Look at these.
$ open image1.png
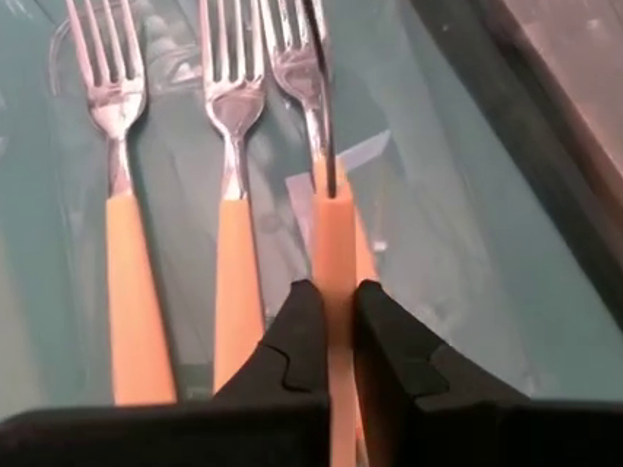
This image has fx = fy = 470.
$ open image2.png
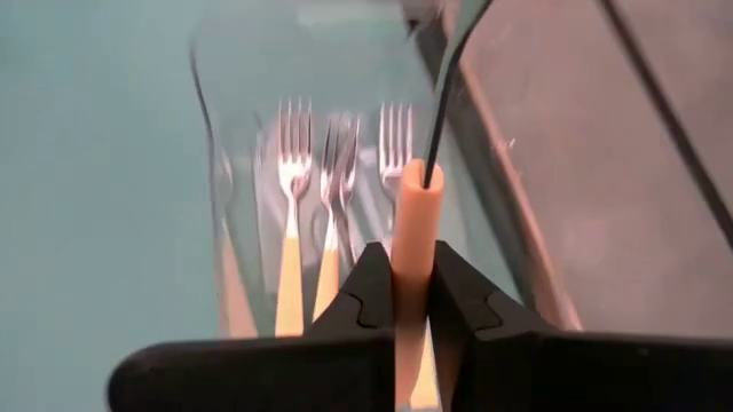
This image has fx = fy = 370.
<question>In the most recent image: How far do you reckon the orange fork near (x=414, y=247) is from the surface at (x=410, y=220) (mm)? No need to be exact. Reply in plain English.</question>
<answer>They're about 7 mm apart.</answer>
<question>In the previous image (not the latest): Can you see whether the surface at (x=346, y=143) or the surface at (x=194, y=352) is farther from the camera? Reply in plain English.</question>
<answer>That would be the surface at (x=346, y=143).</answer>
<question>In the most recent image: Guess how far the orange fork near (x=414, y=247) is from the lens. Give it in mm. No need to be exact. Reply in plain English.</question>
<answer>The orange fork near (x=414, y=247) sits about 88 mm away.</answer>
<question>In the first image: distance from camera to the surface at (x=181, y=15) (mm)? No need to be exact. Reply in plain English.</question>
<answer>Approximately 191 mm.</answer>
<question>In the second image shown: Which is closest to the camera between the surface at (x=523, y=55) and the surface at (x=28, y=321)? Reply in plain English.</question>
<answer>The surface at (x=28, y=321) is closest.</answer>
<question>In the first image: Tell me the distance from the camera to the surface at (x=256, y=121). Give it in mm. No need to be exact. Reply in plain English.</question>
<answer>The depth is 175 mm.</answer>
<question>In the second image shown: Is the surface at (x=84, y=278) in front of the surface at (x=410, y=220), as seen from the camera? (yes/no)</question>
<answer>No.</answer>
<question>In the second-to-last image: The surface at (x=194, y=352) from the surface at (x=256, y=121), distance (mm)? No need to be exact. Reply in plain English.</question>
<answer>roughly 85 mm</answer>
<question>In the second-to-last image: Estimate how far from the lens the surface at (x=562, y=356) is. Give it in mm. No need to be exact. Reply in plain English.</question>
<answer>About 163 mm.</answer>
